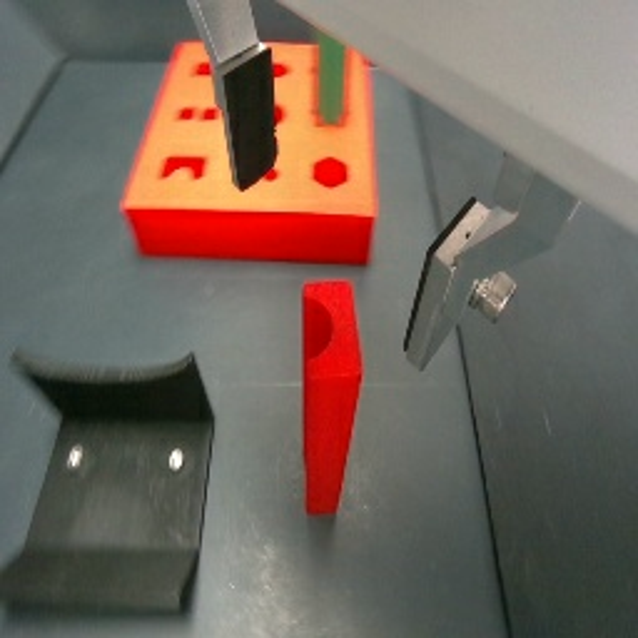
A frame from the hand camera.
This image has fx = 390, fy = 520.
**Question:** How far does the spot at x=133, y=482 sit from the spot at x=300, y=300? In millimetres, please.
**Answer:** 178

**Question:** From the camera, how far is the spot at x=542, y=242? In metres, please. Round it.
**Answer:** 0.09

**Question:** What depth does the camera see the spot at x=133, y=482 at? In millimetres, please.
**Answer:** 282

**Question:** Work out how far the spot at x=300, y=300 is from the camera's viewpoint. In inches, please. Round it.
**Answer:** 14

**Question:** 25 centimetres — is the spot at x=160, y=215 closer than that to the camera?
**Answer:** no

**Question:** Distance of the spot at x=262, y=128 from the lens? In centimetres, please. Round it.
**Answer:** 14

